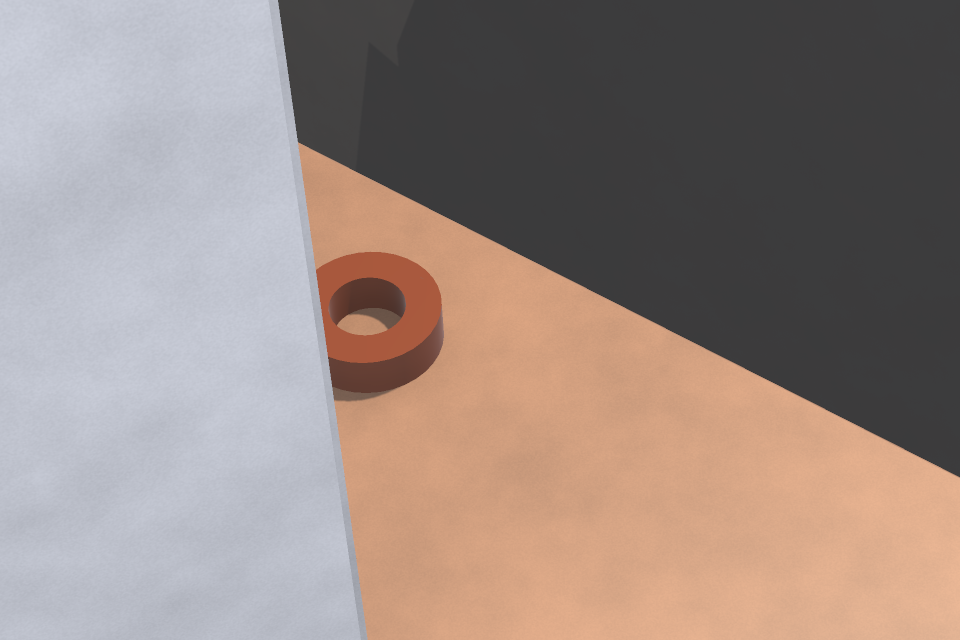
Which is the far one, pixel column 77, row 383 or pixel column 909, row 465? pixel column 909, row 465
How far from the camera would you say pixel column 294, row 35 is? approx. 59.9 in
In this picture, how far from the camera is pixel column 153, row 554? approx. 21.4 in
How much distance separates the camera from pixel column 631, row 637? approx. 30.8 in
